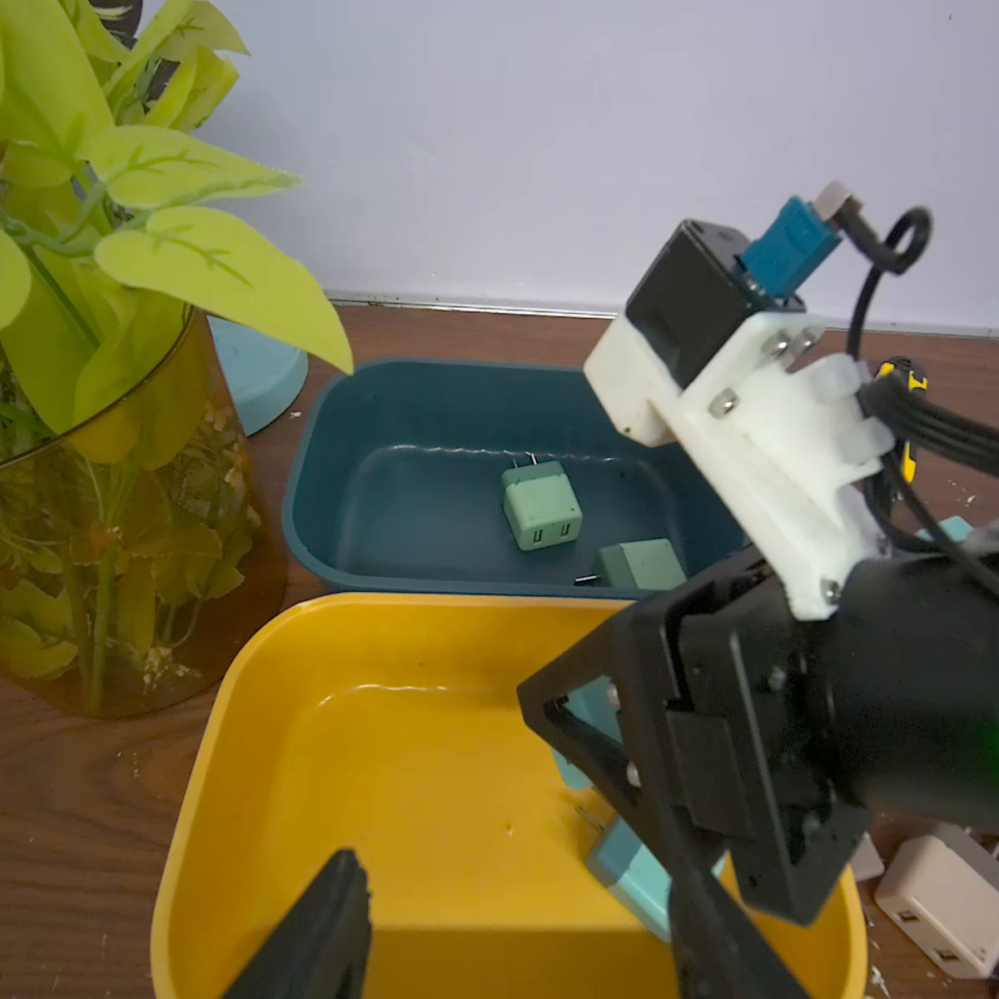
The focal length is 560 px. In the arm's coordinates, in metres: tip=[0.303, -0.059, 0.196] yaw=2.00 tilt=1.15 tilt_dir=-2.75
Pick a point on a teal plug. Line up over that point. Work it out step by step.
Teal plug: pixel (537, 494)
Where the gripper would land: (469, 960)
Offset right in the picture: about 0.032 m
Offset up in the picture: about 0.222 m
Picture right, in the arm's axes = (cos(yaw), sin(yaw)) = (cos(2.00), sin(2.00)) = (-0.416, 0.909)
Picture up, in the arm's axes = (-sin(yaw), cos(yaw)) = (-0.909, -0.416)
Move = offset right * picture right + offset up * picture up = 0.032 * (-0.416, 0.909) + 0.222 * (-0.909, -0.416) = (-0.215, -0.063) m
Goal = tip + move = (0.303, -0.059) + (-0.215, -0.063) = (0.088, -0.122) m
Length of the move = sqrt((-0.215)^2 + (-0.063)^2) = 0.224 m
Lined up to begin with (within 0.02 m)? 0.224 >= 0.02, so no
